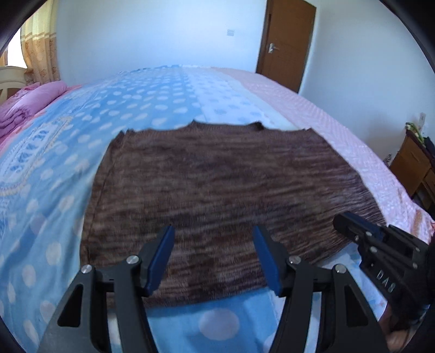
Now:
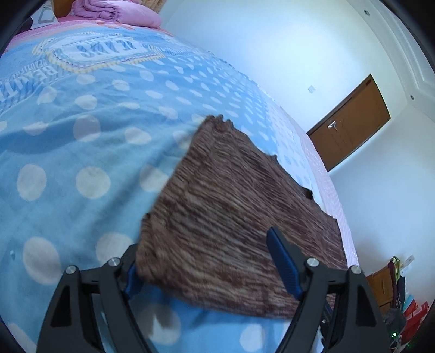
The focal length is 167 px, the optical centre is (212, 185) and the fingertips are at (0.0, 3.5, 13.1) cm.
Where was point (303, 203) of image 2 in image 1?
[244, 141]
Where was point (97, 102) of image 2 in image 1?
[38, 200]
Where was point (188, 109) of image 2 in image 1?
[98, 148]
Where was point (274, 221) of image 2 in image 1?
[192, 189]
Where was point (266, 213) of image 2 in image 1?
[180, 188]
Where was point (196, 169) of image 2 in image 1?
[98, 198]
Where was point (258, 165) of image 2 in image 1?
[160, 147]
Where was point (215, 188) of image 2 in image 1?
[113, 204]
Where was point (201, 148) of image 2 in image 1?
[99, 178]
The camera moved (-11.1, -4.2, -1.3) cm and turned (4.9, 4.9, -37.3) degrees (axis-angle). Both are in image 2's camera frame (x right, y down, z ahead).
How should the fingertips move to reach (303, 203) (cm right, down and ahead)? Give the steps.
Match in image 1: (244, 141)
Lens distortion: too large to triangulate
Depth by eye ~ 27.1 cm
Right of the camera ~ 16.5 cm
Down from the camera ~ 3.3 cm
From the fingertips = (right, down, depth) - fingertips = (16.5, 3.3, 27.1) - (0.0, 3.5, 13.1) = (16.5, -0.2, 14.0) cm
Between the fingers? no
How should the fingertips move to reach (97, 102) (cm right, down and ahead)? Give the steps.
Match in image 1: (38, 200)
Lens distortion: too large to triangulate
Depth by eye ~ 14.1 cm
Right of the camera ~ -13.3 cm
Down from the camera ~ -9.6 cm
From the fingertips = (right, down, depth) - fingertips = (-13.3, -9.6, 14.1) - (0.0, 3.5, 13.1) = (-13.3, -13.1, 1.0) cm
Between the fingers? no
